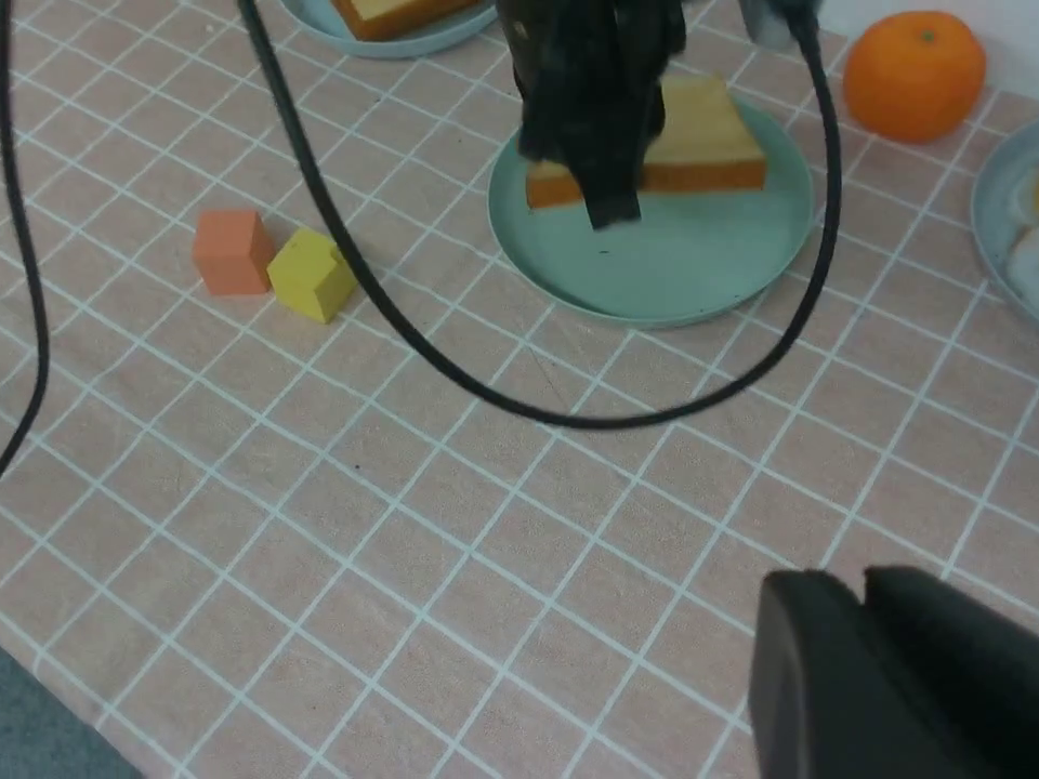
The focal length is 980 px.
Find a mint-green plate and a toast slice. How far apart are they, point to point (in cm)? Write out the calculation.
Mint-green plate: pixel (660, 272), depth ≈ 56.6 cm
Toast slice: pixel (704, 158), depth ≈ 50.5 cm
Gap across the image ≈ 5.1 cm
Depth gap = 56.6 − 50.5 = 6.1 cm
Straight-line distance = √(gap across the image² + depth gap²) = √(5.1² + 6.1²) = 8.0 cm
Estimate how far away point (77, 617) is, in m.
0.50
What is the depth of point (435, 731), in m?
0.45
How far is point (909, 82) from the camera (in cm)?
56.5
